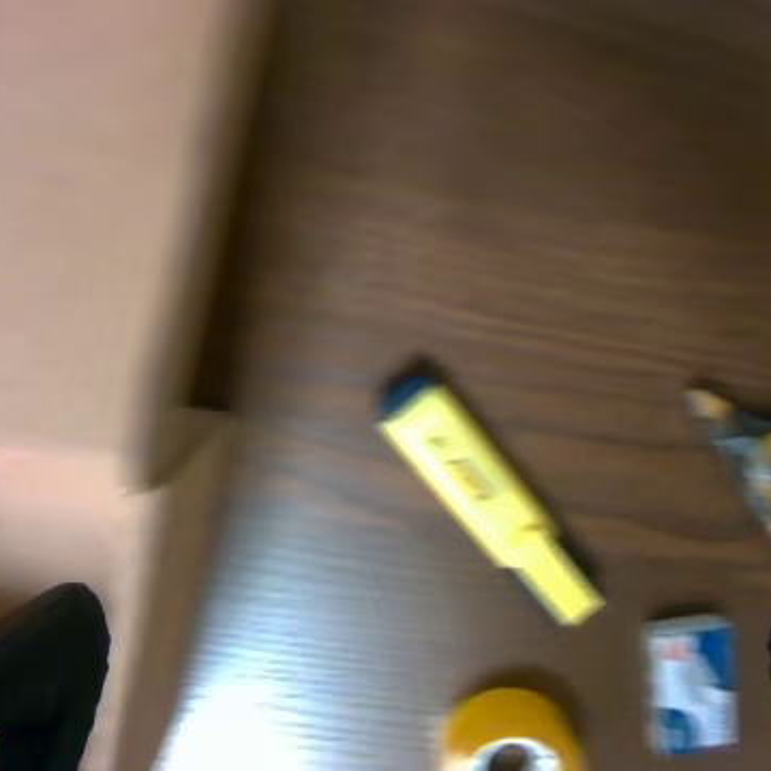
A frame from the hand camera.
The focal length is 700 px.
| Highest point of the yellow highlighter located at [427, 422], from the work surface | 1.5 cm. |
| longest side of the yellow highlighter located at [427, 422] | 11.8 cm. |
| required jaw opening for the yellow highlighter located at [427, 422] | 2.7 cm. |
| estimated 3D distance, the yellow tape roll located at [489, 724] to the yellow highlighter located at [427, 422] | 12.3 cm. |
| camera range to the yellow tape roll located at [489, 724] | 27.2 cm. |
